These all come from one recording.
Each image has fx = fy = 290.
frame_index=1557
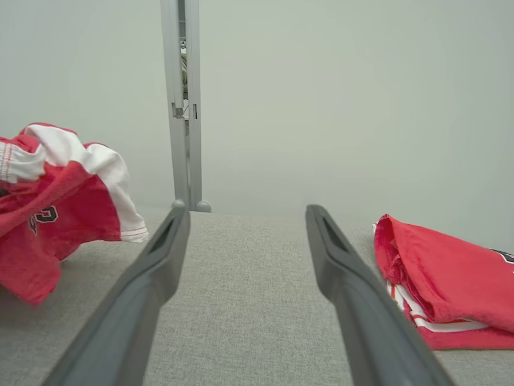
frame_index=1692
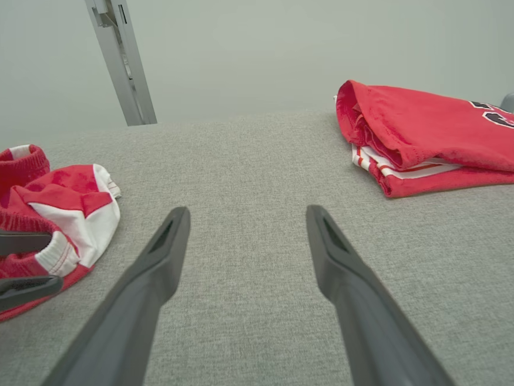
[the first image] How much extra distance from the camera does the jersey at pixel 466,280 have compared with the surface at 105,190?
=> 83 millimeters
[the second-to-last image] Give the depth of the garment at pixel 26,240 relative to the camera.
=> 216 millimeters
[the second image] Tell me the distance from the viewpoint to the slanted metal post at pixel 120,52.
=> 628 millimeters
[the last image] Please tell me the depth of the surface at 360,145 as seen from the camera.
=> 310 millimeters
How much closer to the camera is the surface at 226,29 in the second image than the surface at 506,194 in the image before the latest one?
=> 135 millimeters
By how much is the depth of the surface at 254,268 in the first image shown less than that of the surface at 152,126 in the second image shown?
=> 68 millimeters
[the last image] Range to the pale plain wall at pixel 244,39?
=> 639 millimeters
